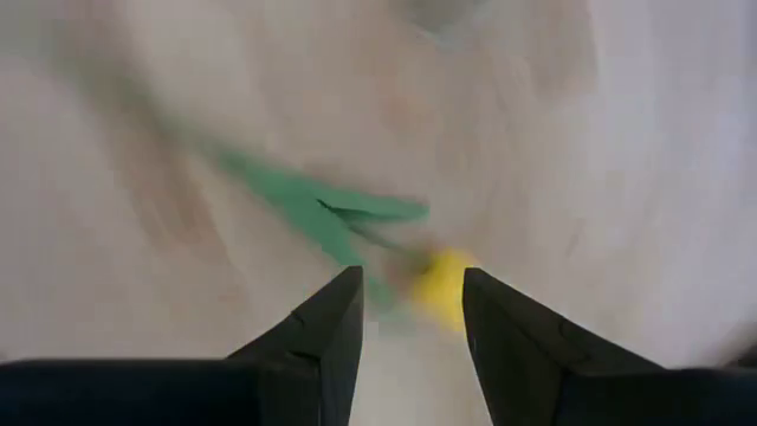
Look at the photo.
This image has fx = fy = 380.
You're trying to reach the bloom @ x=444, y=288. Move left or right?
It's right for the bloom @ x=444, y=288.

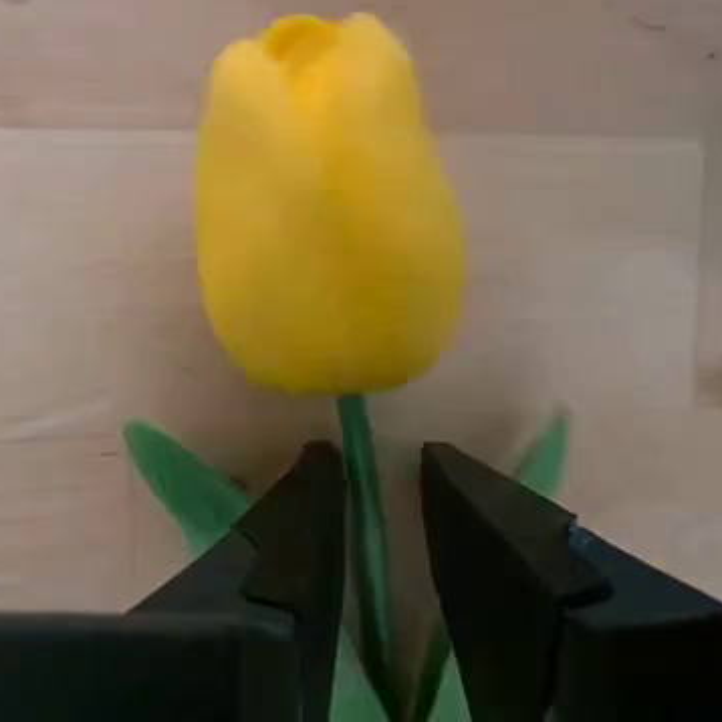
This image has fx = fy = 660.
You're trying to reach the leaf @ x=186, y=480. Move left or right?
It's left for the leaf @ x=186, y=480.

